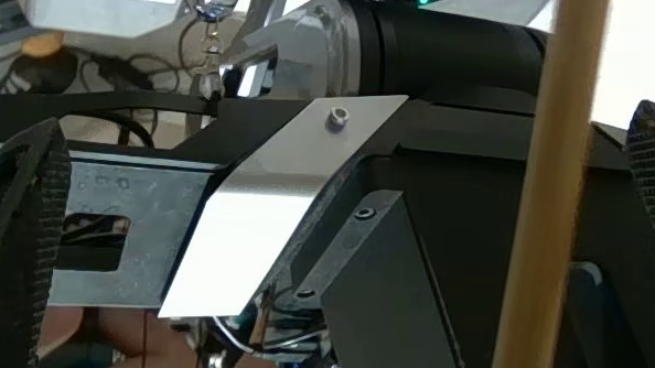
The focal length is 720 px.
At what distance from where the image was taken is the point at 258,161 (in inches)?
12.54

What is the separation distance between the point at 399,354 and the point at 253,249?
3.40 inches

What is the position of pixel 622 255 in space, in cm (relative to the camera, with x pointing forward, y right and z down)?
(36.1, 14.4, 3.5)

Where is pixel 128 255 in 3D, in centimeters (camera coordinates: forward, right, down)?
(35.1, -10.0, 3.5)

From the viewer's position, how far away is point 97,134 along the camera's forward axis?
310 mm

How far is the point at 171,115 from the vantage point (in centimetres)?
33.9

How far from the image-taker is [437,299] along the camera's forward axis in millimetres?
310

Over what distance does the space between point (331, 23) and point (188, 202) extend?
5.97 inches

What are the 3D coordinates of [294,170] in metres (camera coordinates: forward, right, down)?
(0.324, -0.016, -0.006)

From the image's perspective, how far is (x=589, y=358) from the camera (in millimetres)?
346

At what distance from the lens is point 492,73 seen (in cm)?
42.7

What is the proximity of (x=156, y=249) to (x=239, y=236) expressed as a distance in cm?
4.3

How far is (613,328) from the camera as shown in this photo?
1.145ft

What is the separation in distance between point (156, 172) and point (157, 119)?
1.31 inches

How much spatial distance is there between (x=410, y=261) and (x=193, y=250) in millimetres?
105

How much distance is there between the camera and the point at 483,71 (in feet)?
1.396

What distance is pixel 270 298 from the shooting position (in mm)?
432
